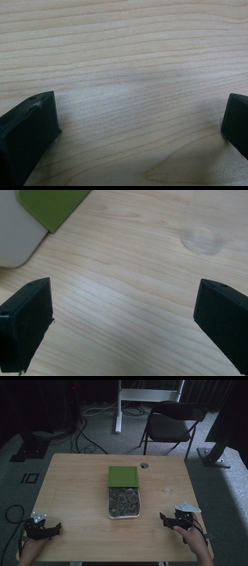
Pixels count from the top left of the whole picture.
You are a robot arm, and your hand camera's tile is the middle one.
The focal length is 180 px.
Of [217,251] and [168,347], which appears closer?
[168,347]

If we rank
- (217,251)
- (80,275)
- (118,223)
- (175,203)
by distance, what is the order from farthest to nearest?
(175,203) > (118,223) > (217,251) > (80,275)

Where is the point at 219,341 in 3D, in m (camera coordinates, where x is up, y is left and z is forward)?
(-0.025, -0.041, 0.084)

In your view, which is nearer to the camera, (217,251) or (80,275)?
(80,275)

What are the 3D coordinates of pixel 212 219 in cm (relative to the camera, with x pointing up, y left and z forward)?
(5.9, -8.2, 18.1)

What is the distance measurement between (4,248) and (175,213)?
218 millimetres

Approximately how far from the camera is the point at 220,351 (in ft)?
0.53

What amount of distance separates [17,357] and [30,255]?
0.17m

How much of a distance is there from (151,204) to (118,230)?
0.07 metres

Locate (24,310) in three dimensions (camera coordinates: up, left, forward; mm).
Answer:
(-10, 37, 65)

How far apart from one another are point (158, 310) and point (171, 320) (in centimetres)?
1.4

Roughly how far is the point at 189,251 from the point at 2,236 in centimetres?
19.8

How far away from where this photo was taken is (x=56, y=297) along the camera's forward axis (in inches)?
6.99

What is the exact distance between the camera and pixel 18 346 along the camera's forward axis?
61 millimetres

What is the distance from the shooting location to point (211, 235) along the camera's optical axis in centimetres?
19.5

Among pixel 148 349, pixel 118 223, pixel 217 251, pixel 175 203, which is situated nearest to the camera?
pixel 148 349

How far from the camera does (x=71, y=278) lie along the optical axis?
0.629 feet

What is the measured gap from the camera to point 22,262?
19.2 cm

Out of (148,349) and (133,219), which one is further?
(133,219)

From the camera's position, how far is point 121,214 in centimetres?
25.6

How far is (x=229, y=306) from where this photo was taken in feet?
0.26

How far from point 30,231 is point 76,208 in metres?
0.09

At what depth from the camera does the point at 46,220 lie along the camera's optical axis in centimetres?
20.3
